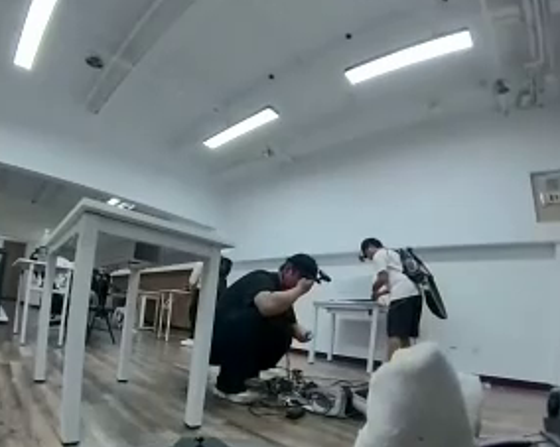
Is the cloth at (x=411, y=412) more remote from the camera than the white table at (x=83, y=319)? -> No
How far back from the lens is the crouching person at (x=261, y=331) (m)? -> 1.50
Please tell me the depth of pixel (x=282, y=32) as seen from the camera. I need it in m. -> 3.22
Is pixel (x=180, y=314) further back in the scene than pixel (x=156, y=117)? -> Yes
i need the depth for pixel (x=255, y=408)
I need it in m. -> 1.29
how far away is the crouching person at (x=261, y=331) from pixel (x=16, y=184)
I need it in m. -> 4.99
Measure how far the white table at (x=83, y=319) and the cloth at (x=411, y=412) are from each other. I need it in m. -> 0.85
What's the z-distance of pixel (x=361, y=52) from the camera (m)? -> 3.36
